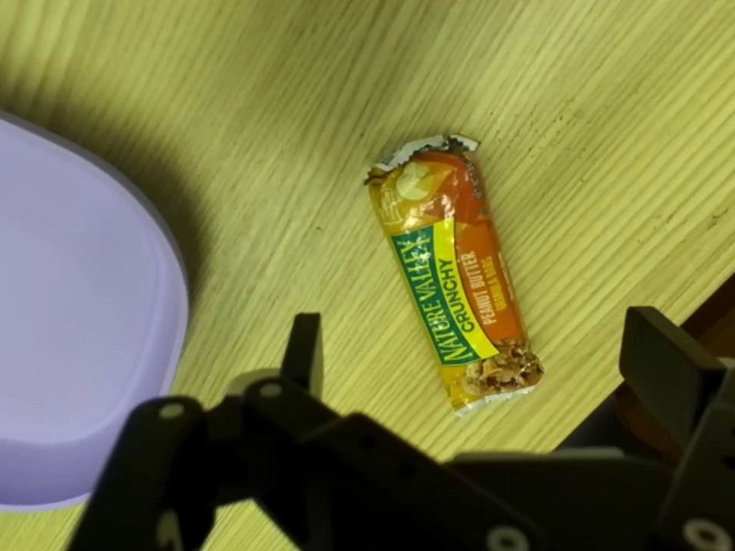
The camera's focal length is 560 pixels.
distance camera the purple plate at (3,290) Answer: Approximately 9.7 in
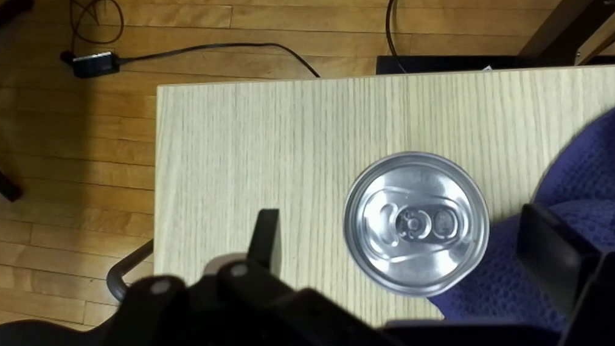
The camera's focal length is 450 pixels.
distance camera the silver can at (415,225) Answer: Approximately 7.2 in
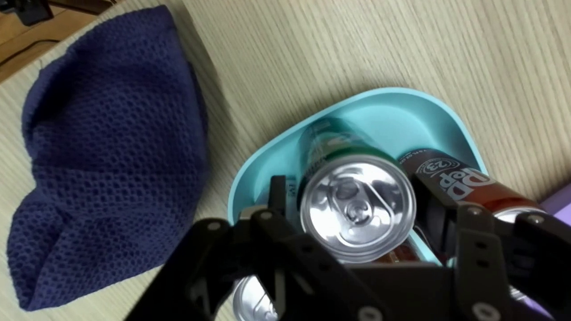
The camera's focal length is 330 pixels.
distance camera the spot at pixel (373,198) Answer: Approximately 6.0 in
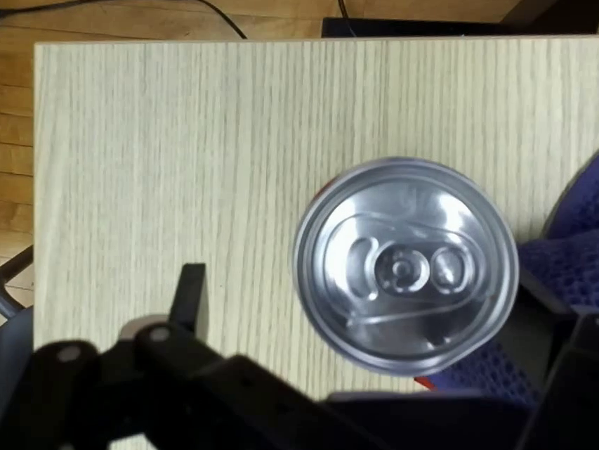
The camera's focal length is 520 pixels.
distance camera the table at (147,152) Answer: Approximately 9.4 in
